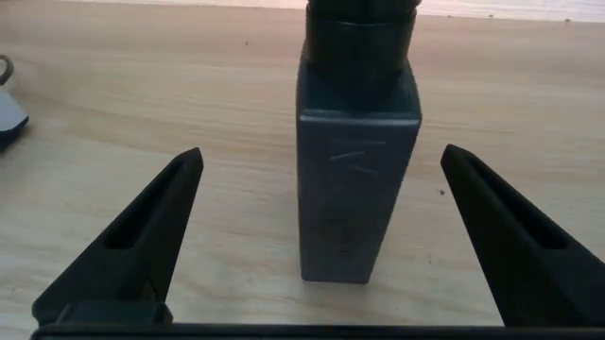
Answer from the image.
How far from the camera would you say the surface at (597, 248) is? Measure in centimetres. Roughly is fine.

15 centimetres

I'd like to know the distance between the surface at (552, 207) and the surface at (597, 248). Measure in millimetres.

27 millimetres

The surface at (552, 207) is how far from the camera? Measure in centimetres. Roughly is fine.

17 centimetres

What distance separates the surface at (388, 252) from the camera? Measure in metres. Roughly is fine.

0.15 metres

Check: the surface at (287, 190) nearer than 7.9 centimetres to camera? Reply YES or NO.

NO

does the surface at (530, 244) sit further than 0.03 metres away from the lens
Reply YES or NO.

YES

